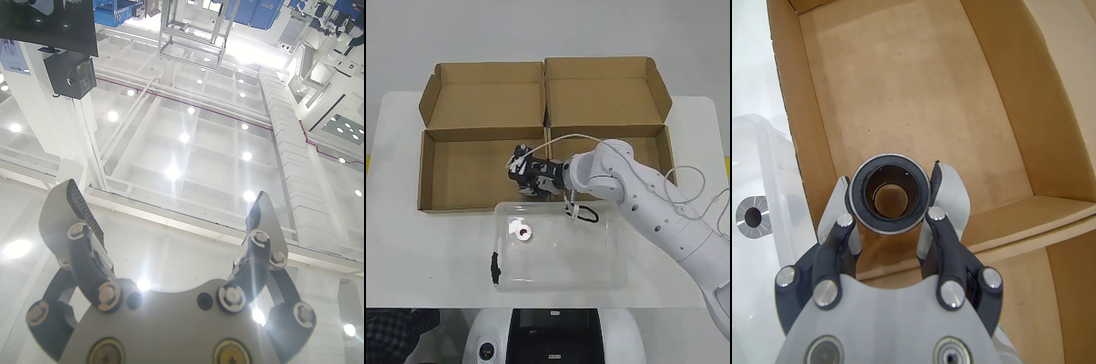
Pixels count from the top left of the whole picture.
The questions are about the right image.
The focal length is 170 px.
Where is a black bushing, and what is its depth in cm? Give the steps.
Pixel: (858, 202)
Opposite edges: (849, 193), (930, 193)
Apparent size = 930 - 849 = 81 px
Actual size ~ 5.2 cm
Distance from the camera = focal length * actual size / apparent size = 170 * 5.2 / 81 = 10.9 cm
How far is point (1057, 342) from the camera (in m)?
0.16
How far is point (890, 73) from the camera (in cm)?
19.0
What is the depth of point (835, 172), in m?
0.19
